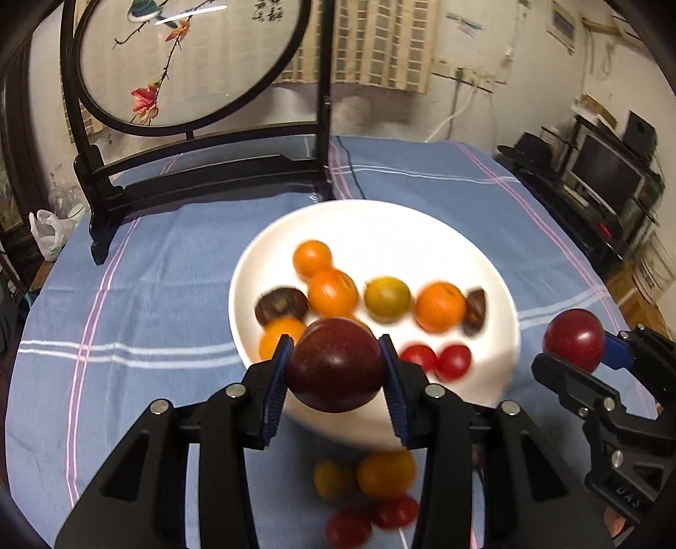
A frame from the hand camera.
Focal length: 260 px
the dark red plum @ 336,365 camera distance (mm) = 88
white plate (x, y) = 380,224
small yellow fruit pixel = 332,477
